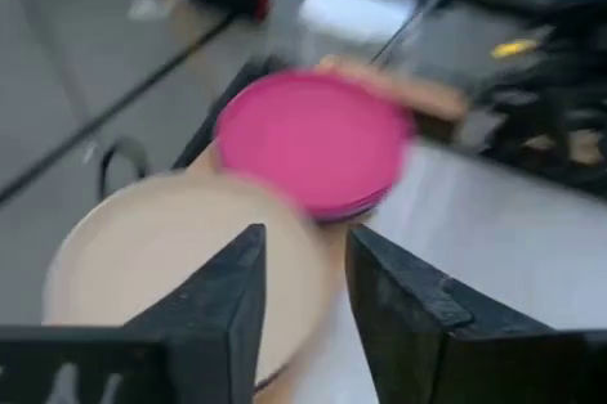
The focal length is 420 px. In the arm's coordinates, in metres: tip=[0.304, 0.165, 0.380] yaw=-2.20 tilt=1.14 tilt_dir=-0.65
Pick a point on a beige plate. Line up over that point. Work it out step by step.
Beige plate: at (152, 263)
Going straight down, the gripper lands: below the picture
Offset right in the picture ~ -0.104 m
Offset up in the picture ~ 0.142 m
Picture right, in the arm's axes = (cos(yaw), sin(yaw)) = (cos(-2.20), sin(-2.20)) = (-0.589, -0.808)
Picture up, in the arm's axes = (-sin(yaw), cos(yaw)) = (0.808, -0.589)
Move = offset right * picture right + offset up * picture up = -0.104 * (-0.589, -0.808) + 0.142 * (0.808, -0.589) = (0.176, 0.000) m
Goal = tip + move = (0.304, 0.165) + (0.176, 0.000) = (0.480, 0.165) m
Length of the move = sqrt(0.176**2 + 0.000**2) = 0.176 m
Already lined up (within 0.02 m)? 0.176 >= 0.02, so no
